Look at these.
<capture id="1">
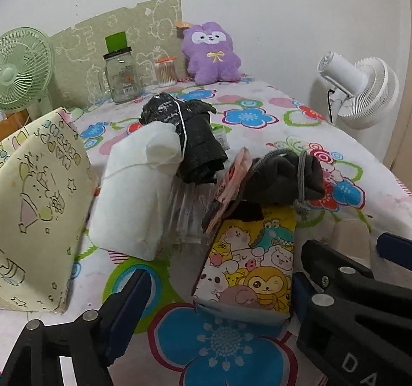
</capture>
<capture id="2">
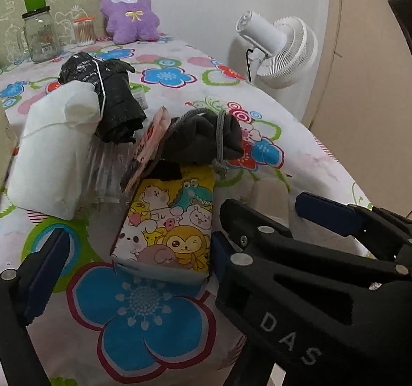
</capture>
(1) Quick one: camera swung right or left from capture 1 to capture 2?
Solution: right
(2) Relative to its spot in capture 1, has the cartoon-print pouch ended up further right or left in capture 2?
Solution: left
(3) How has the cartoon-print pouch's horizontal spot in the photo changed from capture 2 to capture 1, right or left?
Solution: right
